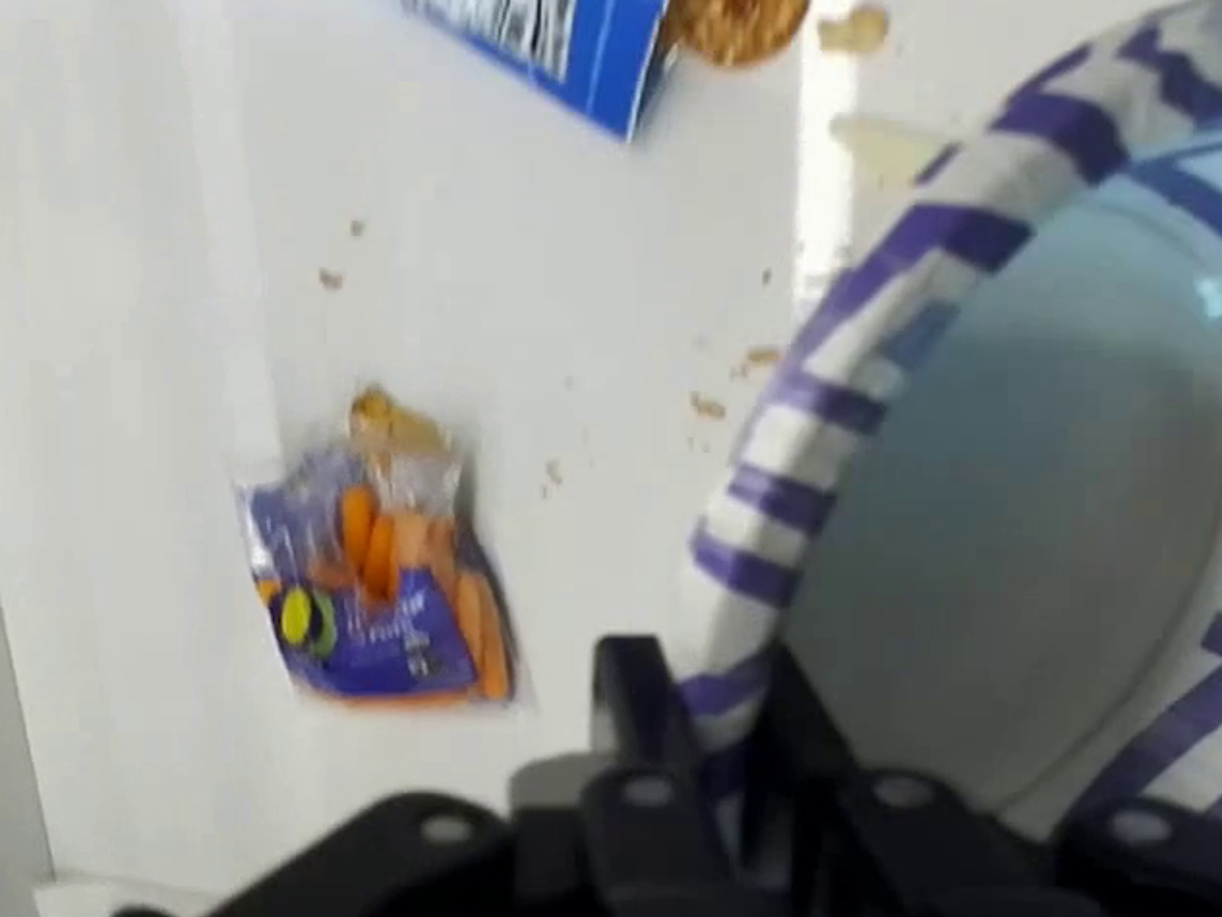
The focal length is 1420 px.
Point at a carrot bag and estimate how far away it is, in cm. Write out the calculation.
Location: (364, 550)
Edges: (335, 440), (409, 704)
Apparent size = √((409 - 335)² + (704 - 440)²) = 274 px
True size ≈ 9.3 cm
Distance = focal length × true size / apparent size = 1420 × 9.3 / 274 = 48.2 cm
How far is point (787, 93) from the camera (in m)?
0.395
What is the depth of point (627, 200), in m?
0.424
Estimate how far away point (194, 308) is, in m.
0.498
